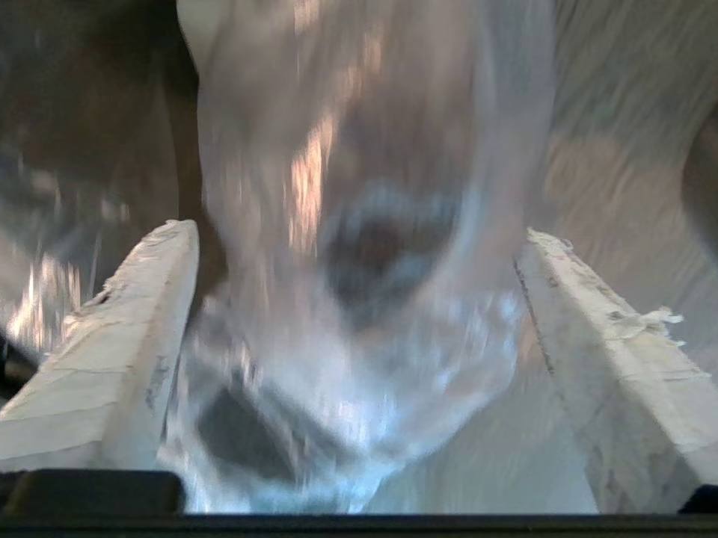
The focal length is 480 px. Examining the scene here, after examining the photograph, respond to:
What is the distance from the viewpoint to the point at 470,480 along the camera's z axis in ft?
2.218

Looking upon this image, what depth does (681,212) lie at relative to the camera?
414mm

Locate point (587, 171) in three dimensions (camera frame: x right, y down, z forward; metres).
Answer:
(0.185, -0.080, 0.409)

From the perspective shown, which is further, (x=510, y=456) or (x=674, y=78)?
(x=510, y=456)

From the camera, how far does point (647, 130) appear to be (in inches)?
15.06

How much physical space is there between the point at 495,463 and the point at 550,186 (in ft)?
1.283

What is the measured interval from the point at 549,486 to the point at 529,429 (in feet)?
0.330

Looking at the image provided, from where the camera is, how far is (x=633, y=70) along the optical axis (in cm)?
36.2

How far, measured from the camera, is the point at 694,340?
0.479m

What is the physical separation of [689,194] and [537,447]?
35.6cm

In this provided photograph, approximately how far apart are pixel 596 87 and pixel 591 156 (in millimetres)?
55

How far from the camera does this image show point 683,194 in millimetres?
404

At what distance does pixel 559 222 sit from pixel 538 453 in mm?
331

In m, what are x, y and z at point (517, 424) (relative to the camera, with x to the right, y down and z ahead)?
(0.192, 0.191, 0.605)

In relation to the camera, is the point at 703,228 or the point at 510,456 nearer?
the point at 703,228

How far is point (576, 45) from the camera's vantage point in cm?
36.1

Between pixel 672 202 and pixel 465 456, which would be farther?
pixel 465 456

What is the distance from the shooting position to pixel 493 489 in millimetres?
663

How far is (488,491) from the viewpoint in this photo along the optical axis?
66.7cm

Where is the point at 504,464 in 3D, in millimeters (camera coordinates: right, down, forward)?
(187, 254, 639)

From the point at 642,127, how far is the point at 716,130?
0.048 metres
